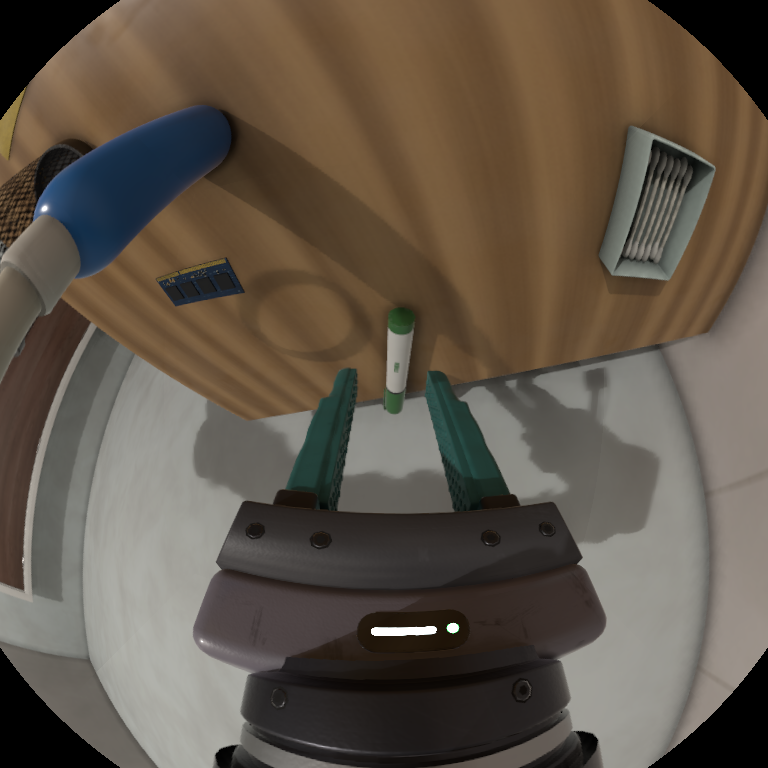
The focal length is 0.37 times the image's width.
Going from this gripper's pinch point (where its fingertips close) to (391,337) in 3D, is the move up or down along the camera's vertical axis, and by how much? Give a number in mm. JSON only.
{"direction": "up", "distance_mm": 29}

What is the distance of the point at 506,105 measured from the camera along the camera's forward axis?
6.5 centimetres

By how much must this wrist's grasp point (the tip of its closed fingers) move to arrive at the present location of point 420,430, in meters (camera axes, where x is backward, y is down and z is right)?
(-0.210, 0.065, 0.045)

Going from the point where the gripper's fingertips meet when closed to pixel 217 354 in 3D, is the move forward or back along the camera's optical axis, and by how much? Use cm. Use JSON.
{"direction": "forward", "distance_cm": 5.8}

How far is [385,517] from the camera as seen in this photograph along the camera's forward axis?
0.06 meters

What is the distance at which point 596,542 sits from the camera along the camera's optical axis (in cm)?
21.5

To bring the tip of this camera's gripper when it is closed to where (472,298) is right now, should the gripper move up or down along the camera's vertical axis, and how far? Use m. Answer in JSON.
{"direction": "up", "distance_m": 0.053}

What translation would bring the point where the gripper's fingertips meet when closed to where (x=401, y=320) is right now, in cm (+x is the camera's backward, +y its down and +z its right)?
(-0.4, -3.8, 0.6)

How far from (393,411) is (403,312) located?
0.12 metres

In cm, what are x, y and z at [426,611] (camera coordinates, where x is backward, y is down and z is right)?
(-3.7, 3.9, 0.7)

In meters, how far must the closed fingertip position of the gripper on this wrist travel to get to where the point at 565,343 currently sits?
0.15

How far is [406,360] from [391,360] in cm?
1.1

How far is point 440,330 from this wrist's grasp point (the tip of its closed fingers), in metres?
0.06

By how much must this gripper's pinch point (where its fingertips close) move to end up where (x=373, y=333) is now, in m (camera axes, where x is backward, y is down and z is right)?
(-0.034, -0.036, -0.012)

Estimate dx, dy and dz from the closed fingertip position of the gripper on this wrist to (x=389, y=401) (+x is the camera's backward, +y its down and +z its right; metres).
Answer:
(-0.094, 0.018, 0.000)

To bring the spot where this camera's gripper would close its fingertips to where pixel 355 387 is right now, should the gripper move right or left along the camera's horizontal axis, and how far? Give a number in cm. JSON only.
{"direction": "left", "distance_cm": 2.0}

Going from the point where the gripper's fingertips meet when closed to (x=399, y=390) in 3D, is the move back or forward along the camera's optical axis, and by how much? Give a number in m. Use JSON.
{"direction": "forward", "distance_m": 0.073}

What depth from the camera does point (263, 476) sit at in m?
0.46

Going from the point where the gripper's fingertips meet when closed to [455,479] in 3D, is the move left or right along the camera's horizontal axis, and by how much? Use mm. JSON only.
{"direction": "right", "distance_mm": 21}
